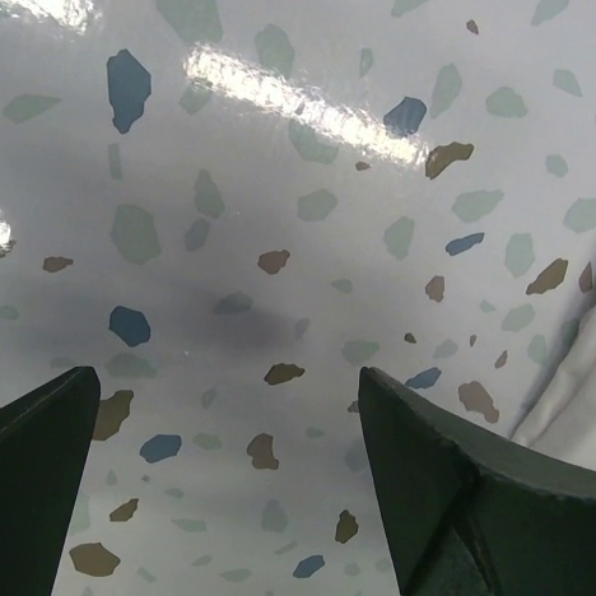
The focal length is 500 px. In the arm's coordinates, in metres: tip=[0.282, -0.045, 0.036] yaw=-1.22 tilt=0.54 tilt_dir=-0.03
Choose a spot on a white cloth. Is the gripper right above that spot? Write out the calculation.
White cloth: at (590, 420)
Spot straight below the gripper: (212, 337)
Offset right in the image ~ 0.164 m
Offset up in the image ~ -0.050 m
Image right, in the arm's axes = (cos(yaw), sin(yaw)) = (cos(-1.22), sin(-1.22)) = (0.344, -0.939)
Image up, in the arm's axes = (-sin(yaw), cos(yaw)) = (0.939, 0.344)
Move = offset right * image right + offset up * image up = 0.164 * (0.344, -0.939) + (-0.050) * (0.939, 0.344) = (0.009, -0.171) m
Goal = tip + move = (0.282, -0.045) + (0.009, -0.171) = (0.291, -0.216) m
Distance to move = sqrt(0.009**2 + (-0.171)**2) = 0.171 m
Lined up (within 0.02 m)? 0.171 >= 0.02, so no
